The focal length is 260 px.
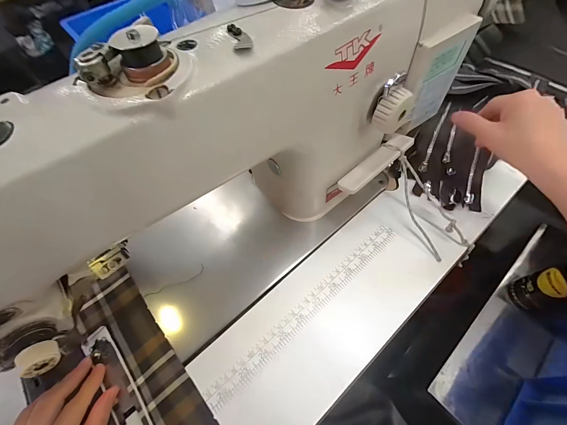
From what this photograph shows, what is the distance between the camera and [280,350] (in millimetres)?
268

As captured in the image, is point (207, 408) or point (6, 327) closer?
point (6, 327)

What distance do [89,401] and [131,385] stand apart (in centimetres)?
3.3

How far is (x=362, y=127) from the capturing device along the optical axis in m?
0.269

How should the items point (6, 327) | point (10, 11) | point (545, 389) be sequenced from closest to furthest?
point (6, 327) → point (545, 389) → point (10, 11)

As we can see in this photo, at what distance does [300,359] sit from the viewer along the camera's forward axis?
0.867 ft

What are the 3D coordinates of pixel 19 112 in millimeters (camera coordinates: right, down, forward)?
(-141, -53, 140)

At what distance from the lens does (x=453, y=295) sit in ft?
2.561

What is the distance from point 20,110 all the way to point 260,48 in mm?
138

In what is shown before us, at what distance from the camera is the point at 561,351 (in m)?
0.438

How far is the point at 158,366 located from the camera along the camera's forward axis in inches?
10.38

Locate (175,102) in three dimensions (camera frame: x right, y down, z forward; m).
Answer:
(-0.058, -0.059, 0.141)

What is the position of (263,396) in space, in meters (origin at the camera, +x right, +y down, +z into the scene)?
(-0.020, 0.176, 0.250)

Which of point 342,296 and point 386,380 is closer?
point 342,296

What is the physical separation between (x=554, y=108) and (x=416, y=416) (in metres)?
0.786

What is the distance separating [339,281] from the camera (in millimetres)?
299

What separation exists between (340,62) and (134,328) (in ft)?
1.070

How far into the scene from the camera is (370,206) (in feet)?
1.135

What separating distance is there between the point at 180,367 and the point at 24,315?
0.148 meters

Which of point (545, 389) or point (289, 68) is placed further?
point (545, 389)

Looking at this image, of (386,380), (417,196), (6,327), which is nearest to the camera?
(6,327)

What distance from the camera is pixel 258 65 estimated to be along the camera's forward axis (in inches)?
6.42
